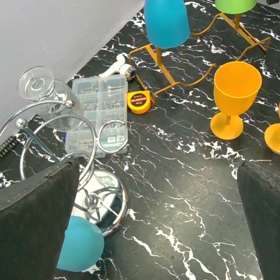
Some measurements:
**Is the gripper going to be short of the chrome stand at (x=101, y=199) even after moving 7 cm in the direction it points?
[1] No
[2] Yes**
[2]

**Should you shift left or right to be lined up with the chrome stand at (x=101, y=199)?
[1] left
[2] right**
[1]

